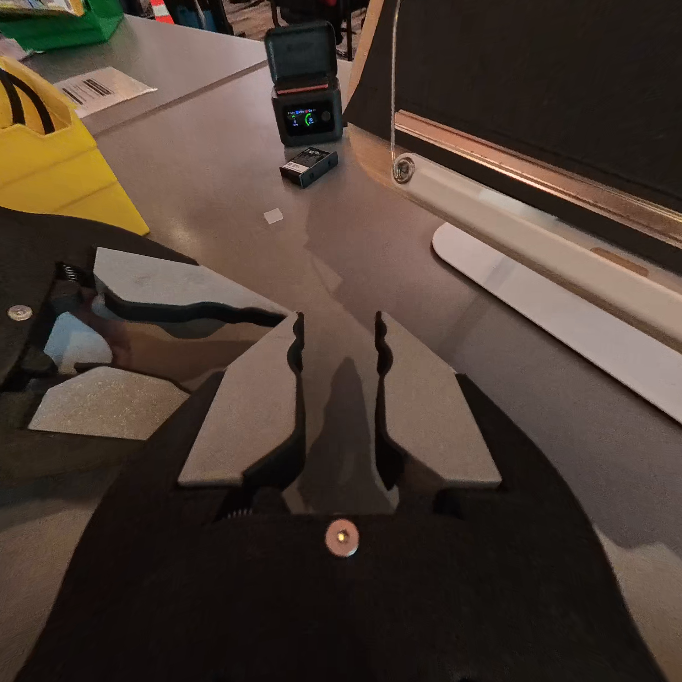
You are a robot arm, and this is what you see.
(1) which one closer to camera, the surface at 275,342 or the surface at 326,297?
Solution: surface at 275,342
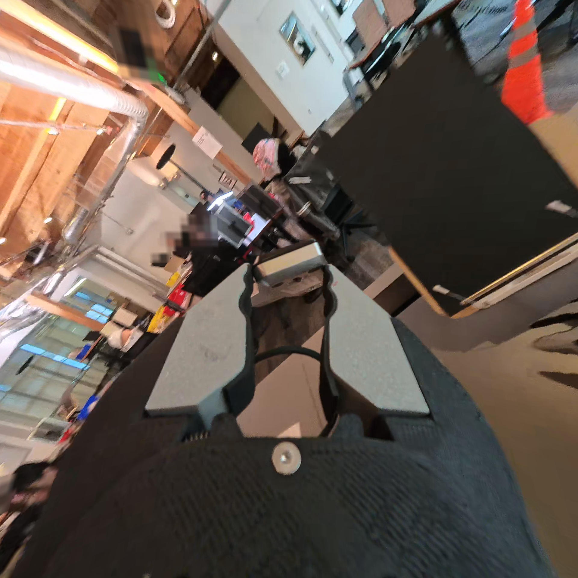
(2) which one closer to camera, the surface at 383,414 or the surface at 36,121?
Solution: surface at 383,414
